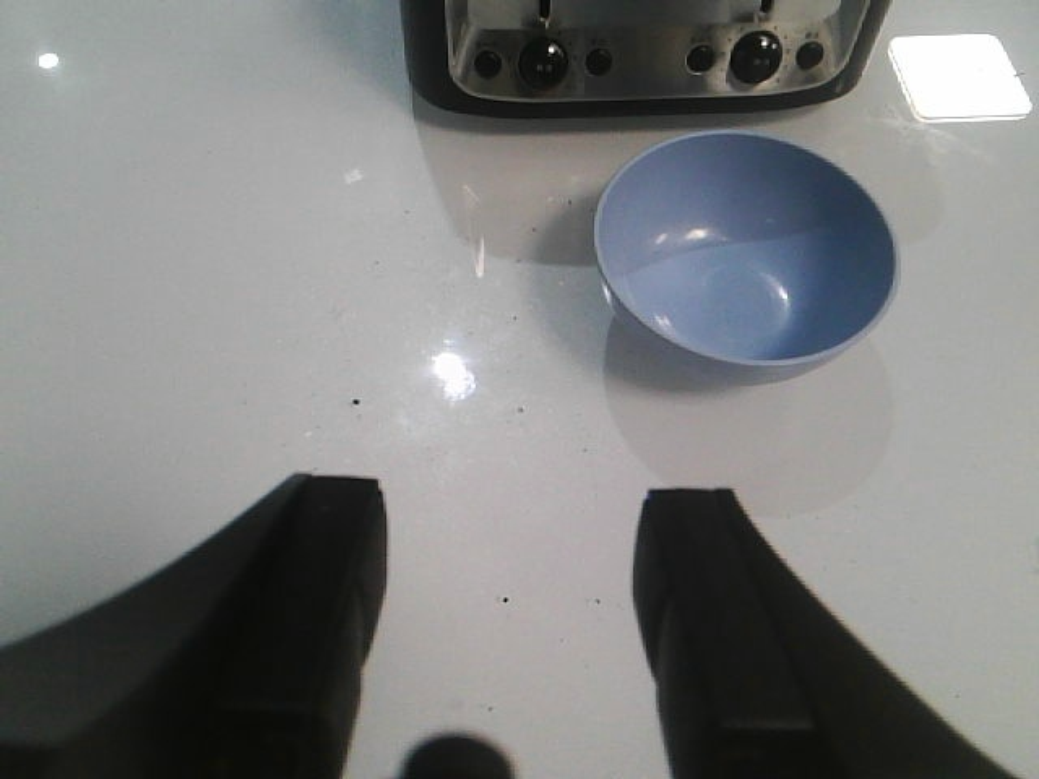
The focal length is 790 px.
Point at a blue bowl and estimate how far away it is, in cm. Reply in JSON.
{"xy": [741, 244], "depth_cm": 41.8}
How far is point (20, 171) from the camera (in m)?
0.46
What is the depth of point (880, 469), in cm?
36.0
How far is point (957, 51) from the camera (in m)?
0.51
